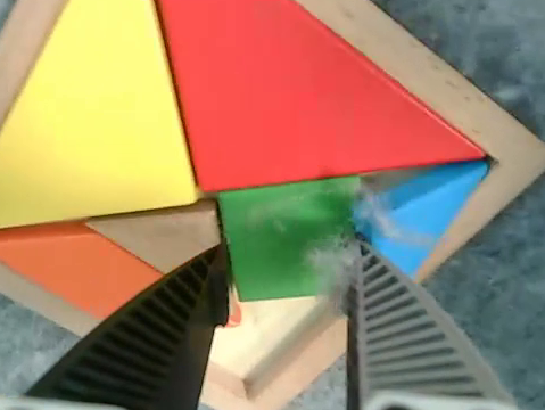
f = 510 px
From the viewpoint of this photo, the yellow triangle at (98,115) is 5 in away.
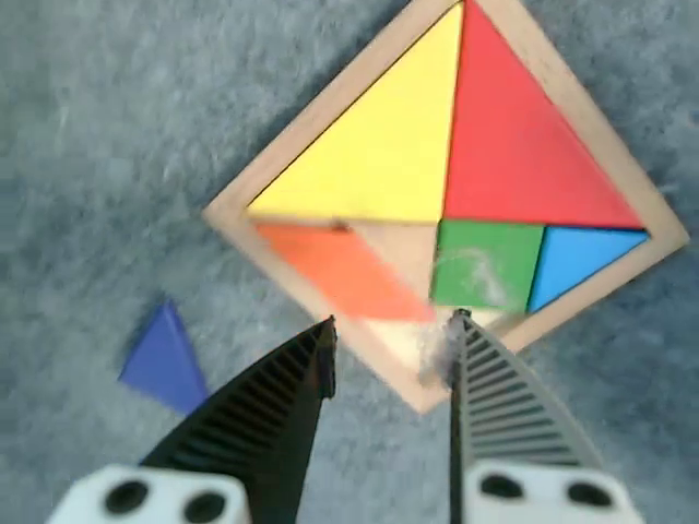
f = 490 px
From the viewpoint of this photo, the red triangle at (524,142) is 6 in away.
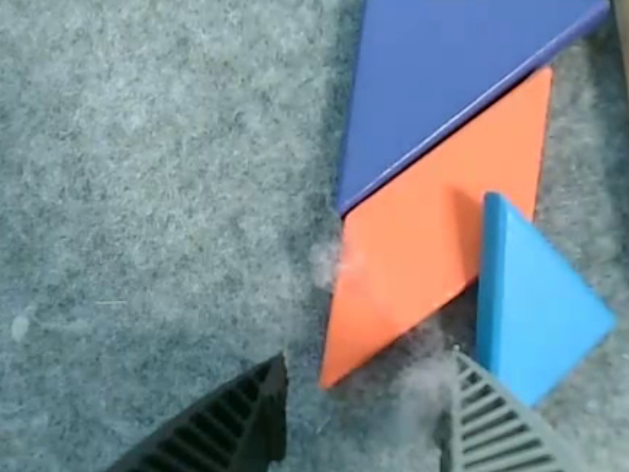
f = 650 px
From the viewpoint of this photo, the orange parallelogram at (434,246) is 5 in away.
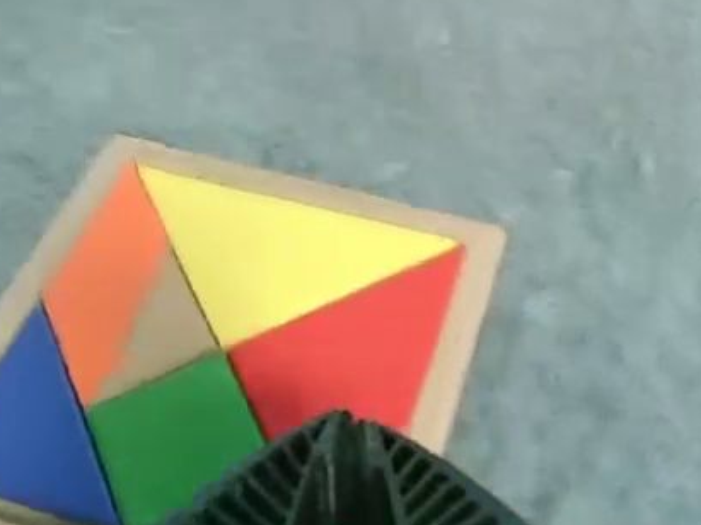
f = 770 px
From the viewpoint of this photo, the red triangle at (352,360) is 8 in away.
